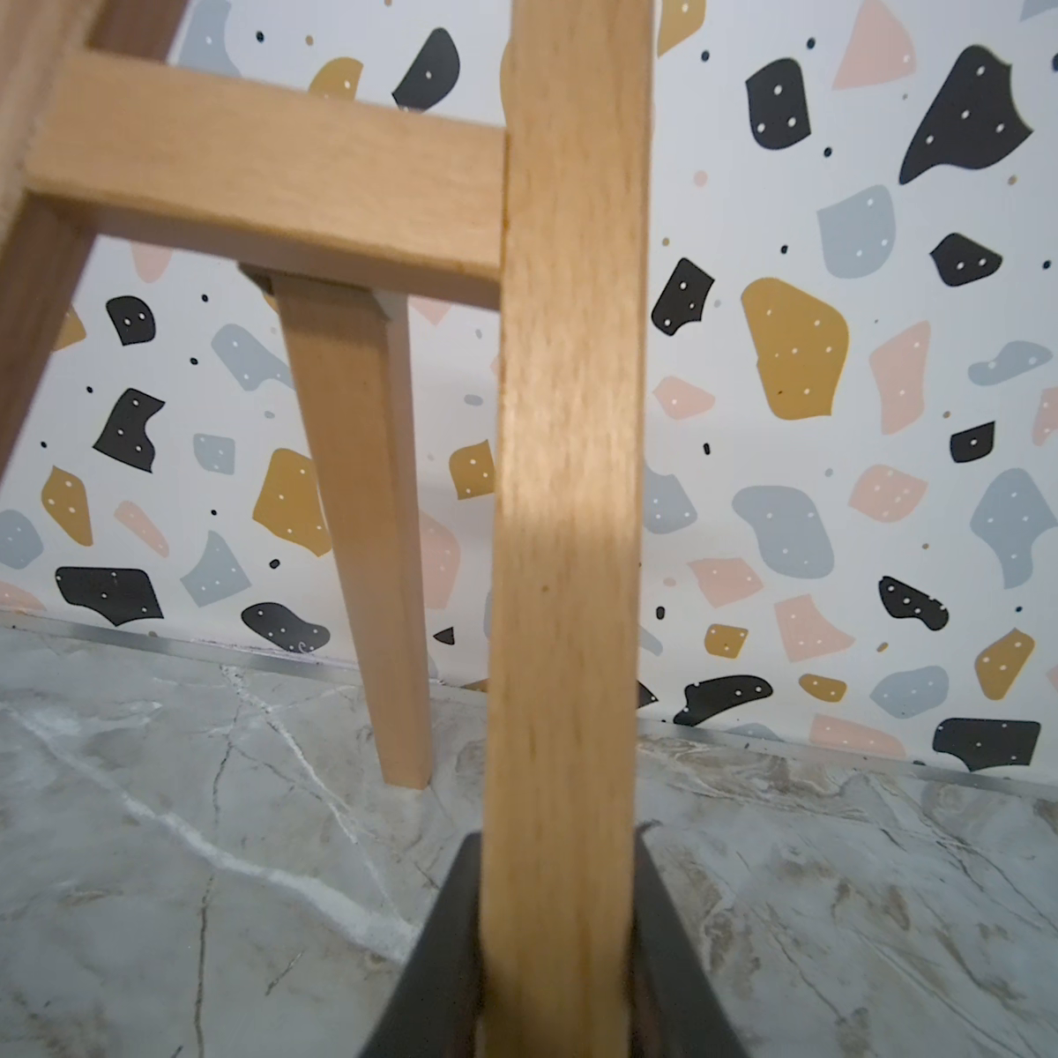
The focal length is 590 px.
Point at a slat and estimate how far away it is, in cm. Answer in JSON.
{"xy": [261, 174], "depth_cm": 7.7}
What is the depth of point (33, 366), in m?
0.085
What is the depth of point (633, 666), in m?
0.073
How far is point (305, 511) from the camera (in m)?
0.307
